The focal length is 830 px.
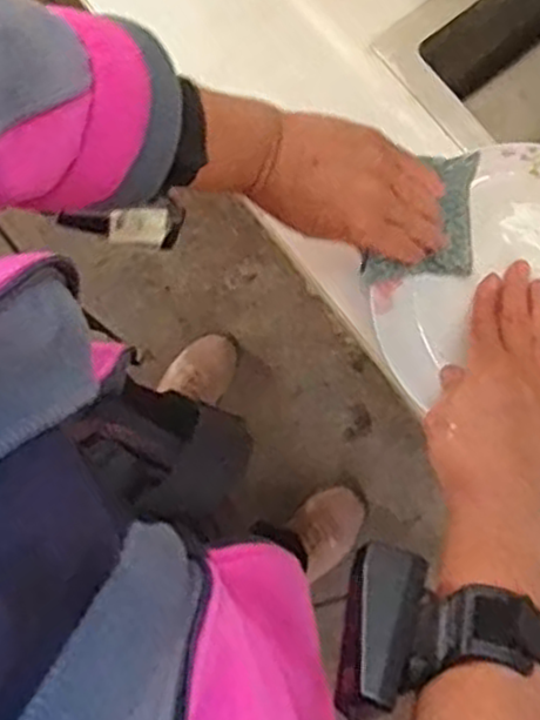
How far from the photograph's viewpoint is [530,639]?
0.391 meters

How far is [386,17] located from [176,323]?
0.803 m

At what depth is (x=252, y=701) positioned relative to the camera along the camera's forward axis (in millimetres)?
294

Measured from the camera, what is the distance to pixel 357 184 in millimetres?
469

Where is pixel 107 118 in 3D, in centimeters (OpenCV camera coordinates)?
(-7.3, -10.9, 36.4)

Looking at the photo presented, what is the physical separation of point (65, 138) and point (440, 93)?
0.322m

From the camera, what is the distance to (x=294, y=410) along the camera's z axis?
133.2 centimetres

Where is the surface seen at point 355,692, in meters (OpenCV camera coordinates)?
(0.039, 0.141, 0.400)

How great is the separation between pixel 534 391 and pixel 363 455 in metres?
0.840

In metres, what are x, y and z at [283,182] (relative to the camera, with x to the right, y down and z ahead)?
(0.008, -0.104, 0.470)

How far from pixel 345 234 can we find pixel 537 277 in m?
0.146

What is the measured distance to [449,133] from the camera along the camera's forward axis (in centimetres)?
57.6

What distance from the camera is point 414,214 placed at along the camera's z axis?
51.8cm

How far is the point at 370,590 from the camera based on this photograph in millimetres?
413

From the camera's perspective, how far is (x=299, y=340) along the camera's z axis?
133.0 centimetres

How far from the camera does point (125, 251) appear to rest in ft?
4.486
